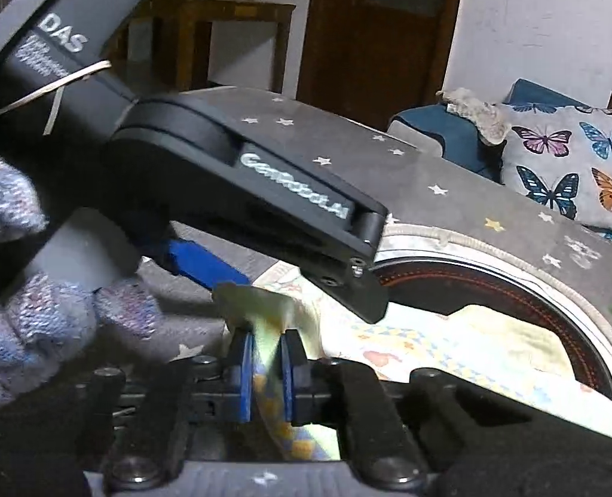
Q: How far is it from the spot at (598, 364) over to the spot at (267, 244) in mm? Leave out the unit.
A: 297
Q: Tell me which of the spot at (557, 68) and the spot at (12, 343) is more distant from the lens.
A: spot at (557, 68)
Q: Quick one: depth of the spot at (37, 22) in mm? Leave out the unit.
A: 93
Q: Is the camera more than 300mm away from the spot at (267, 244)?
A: Nope.
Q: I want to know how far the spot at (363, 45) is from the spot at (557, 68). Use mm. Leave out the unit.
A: 1059
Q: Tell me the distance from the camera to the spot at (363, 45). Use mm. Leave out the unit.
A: 2207
